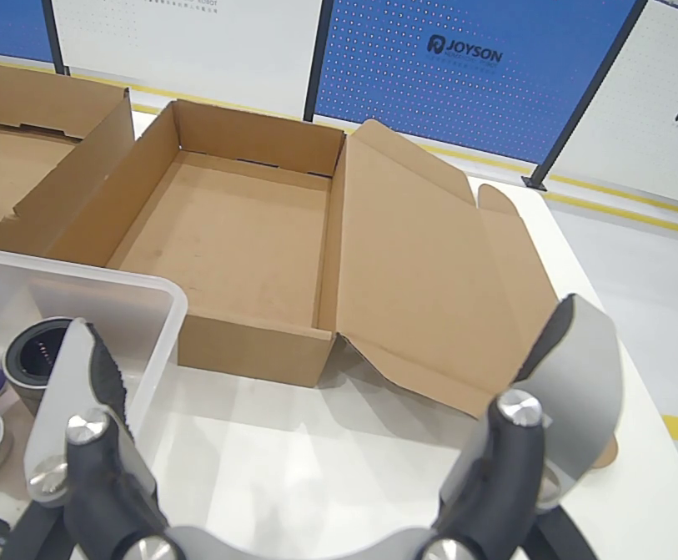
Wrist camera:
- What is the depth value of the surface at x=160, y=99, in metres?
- Looks like 2.297 metres.
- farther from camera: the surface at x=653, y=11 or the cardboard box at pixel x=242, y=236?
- Looks like the surface at x=653, y=11.
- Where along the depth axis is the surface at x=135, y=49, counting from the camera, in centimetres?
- Its depth is about 217.1 centimetres.
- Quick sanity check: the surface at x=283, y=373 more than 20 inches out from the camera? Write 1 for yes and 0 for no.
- 0
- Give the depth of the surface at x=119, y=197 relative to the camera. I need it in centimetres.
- That's 36.5 centimetres.
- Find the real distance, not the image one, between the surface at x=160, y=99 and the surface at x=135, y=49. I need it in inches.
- I'd say 11.1 inches.
